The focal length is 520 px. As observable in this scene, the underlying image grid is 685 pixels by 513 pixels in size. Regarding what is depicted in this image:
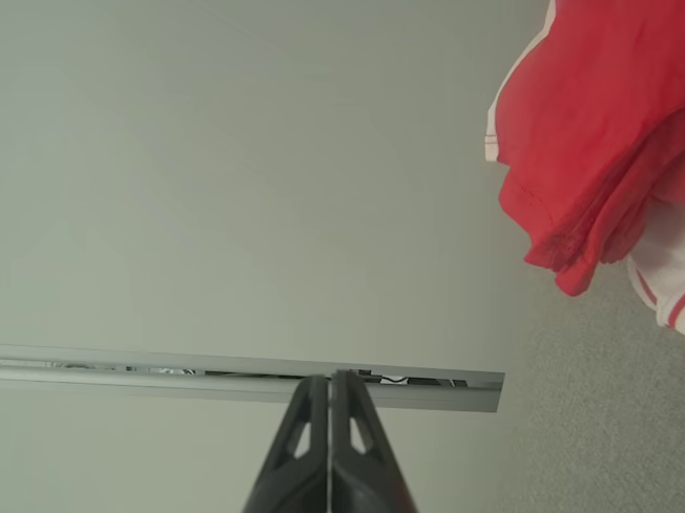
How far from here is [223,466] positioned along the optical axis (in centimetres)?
81.9

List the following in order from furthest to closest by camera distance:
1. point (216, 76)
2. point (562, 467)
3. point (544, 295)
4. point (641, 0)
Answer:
point (216, 76), point (544, 295), point (562, 467), point (641, 0)

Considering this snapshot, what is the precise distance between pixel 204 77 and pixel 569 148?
0.561m

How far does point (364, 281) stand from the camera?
2.494ft

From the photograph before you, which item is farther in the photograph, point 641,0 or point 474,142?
point 474,142

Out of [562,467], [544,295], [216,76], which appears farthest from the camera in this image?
[216,76]

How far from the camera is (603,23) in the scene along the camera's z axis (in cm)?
26.6

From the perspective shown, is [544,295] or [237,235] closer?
[544,295]

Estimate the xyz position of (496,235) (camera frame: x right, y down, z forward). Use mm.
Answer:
(212, -27, 740)

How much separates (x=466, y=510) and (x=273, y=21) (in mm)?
784

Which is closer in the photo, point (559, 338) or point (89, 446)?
point (559, 338)

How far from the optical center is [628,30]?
0.762 feet

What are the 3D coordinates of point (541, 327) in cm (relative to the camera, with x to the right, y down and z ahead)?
(13.5, 4.9, 35.1)

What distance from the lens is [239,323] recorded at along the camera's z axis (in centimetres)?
77.9

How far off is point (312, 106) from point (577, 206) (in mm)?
531

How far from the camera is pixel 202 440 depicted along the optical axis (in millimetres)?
811

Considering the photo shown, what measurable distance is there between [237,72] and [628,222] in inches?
22.80

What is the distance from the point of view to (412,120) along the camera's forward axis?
28.03 inches

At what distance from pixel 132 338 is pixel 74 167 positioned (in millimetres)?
258

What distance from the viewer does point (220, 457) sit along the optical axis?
81.6cm

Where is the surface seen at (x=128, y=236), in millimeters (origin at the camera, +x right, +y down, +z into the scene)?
(-310, -28, 750)

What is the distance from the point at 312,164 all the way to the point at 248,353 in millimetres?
298

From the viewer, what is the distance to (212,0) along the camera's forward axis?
0.687 m
